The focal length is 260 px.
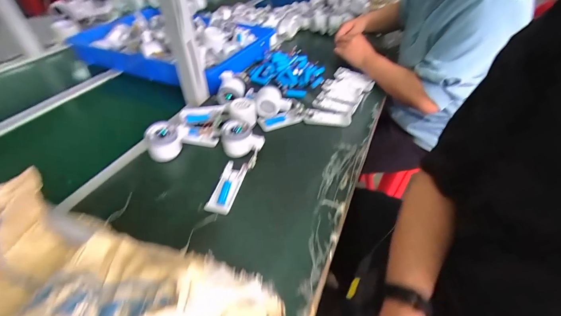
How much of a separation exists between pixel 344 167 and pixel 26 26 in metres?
1.179

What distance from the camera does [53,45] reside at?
3.228ft

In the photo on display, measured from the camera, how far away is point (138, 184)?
49.6 cm

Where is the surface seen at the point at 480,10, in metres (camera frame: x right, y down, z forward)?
(0.420, -0.311, 0.553)

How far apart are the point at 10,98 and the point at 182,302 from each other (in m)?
1.224

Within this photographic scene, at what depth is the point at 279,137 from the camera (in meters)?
0.610

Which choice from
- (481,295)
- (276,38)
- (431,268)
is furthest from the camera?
(276,38)

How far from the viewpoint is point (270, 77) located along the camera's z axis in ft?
2.495

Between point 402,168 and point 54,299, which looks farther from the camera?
point 402,168

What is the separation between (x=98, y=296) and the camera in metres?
0.227

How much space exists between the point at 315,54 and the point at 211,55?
1.124ft

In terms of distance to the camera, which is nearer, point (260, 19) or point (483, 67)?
point (483, 67)

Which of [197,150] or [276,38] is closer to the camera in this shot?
[197,150]

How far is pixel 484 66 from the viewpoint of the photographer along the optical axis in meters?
0.584

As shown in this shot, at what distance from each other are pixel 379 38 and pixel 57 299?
1101 millimetres

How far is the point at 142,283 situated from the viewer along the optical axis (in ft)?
0.732

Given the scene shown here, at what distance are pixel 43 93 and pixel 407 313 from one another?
4.362 feet

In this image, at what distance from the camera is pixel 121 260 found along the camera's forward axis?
0.259m

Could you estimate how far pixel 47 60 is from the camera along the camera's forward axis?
91.5 centimetres

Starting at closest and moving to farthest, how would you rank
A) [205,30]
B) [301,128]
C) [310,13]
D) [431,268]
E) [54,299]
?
[54,299]
[431,268]
[301,128]
[205,30]
[310,13]

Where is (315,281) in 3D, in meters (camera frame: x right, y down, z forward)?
(0.047, 0.168, 0.357)

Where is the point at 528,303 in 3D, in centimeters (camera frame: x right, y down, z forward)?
(22.2, 13.0, 23.5)

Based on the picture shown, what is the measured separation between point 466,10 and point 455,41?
0.071 meters
